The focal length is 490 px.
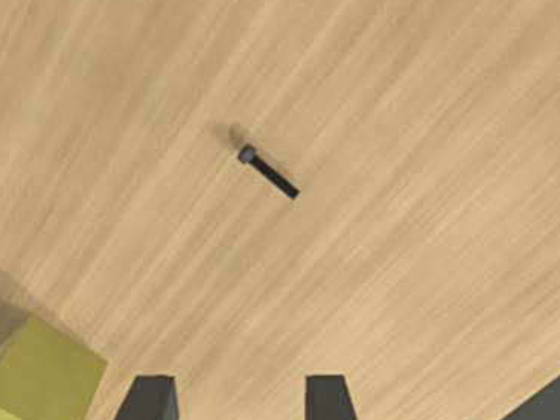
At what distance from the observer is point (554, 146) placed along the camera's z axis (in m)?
0.189

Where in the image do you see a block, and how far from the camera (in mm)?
(14, 413), 186 mm

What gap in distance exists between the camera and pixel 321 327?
8.99 inches

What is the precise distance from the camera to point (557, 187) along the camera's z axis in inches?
7.77

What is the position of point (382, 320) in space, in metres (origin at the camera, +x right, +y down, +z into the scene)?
(0.048, 0.051, 0.227)

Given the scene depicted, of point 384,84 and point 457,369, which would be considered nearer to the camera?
point 384,84

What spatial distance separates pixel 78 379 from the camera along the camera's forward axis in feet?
0.712

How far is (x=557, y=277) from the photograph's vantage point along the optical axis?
0.712ft

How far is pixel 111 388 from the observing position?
24.4 cm

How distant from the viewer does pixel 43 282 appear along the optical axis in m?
0.215

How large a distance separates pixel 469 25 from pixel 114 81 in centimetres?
12.5

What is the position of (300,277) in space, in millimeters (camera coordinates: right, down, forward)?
(9, 30, 216)

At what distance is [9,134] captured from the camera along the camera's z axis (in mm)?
186

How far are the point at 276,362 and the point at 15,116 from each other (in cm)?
15.4

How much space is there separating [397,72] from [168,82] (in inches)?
3.24

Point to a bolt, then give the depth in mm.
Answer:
[267,171], 187 mm

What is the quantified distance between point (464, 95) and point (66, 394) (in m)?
0.201
